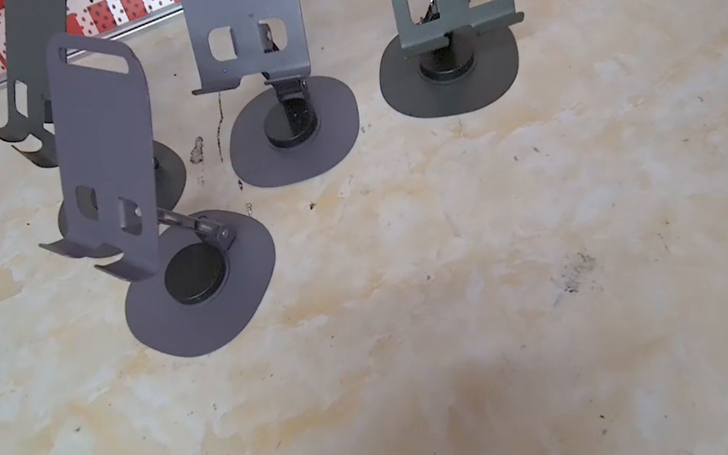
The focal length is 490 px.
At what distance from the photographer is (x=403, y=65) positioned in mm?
318

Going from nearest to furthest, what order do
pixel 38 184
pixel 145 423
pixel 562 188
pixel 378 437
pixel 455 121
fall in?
pixel 378 437, pixel 145 423, pixel 562 188, pixel 455 121, pixel 38 184

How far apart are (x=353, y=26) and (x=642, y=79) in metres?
0.184

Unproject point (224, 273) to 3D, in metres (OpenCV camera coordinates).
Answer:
(-0.074, 0.024, 0.261)

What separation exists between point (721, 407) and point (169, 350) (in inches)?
9.48

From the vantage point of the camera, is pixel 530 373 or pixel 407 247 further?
pixel 407 247

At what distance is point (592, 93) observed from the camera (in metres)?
0.274

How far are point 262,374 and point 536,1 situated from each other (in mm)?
269

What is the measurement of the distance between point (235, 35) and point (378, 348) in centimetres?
16.0

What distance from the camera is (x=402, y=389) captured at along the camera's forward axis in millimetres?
208

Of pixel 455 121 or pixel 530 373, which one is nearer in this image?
pixel 530 373

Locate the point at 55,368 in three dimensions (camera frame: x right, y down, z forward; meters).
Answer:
(-0.164, 0.071, 0.253)

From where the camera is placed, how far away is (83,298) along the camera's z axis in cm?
27.6

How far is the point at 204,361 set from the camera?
23.6 cm

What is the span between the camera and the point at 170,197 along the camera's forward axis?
30.2 cm

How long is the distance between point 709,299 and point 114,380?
10.82 inches

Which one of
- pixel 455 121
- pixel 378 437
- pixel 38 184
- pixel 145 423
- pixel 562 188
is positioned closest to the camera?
pixel 378 437

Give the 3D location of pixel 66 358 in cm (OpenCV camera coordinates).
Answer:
(-15.9, 6.6, 25.5)

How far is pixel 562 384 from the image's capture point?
0.638 feet

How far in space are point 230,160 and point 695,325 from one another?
0.838ft

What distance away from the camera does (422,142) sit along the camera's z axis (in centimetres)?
28.2

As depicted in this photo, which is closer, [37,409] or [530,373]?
[530,373]

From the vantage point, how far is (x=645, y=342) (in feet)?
0.646
